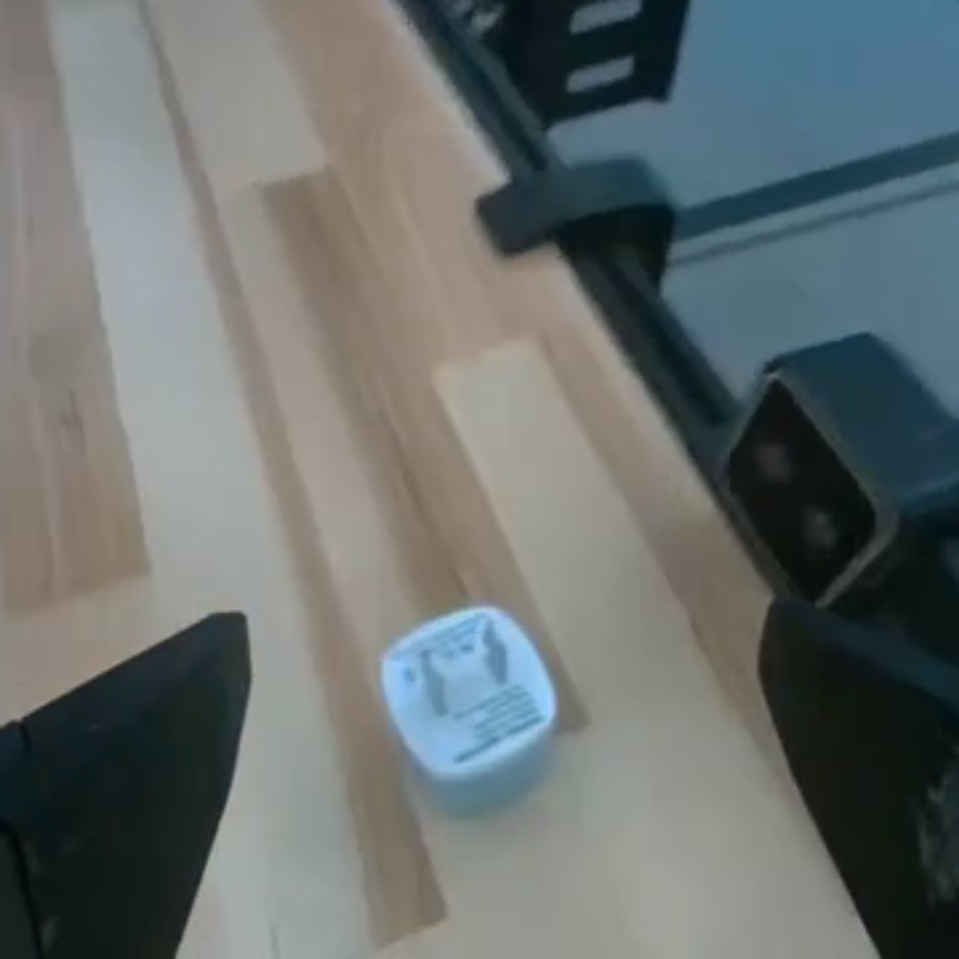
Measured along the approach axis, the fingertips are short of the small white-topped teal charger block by 2 in.
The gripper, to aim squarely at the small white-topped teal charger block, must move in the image down.
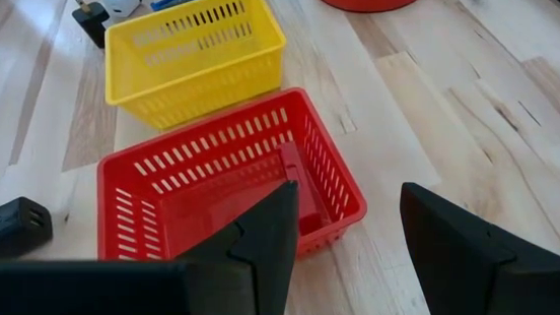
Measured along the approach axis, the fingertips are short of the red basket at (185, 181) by 5 in.
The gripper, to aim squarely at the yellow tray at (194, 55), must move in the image up.
